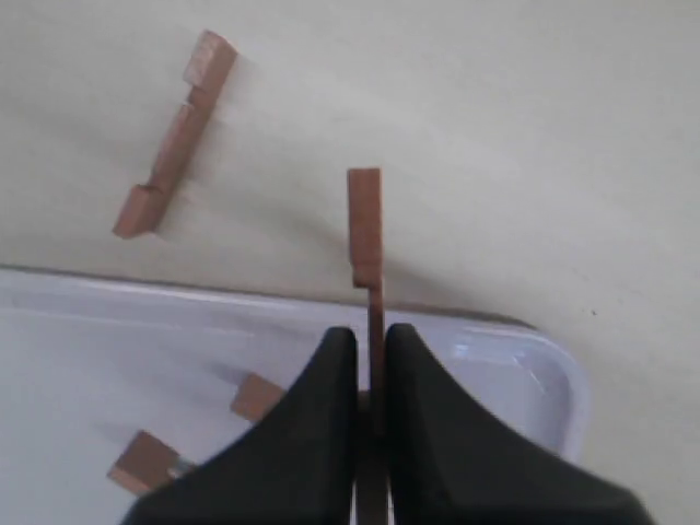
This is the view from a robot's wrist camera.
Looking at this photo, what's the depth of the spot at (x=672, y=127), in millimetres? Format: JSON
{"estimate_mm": 205}
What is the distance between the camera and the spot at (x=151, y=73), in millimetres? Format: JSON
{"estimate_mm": 196}
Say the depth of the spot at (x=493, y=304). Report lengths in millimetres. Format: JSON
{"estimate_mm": 213}
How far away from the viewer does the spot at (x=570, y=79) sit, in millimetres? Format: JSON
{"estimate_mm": 201}
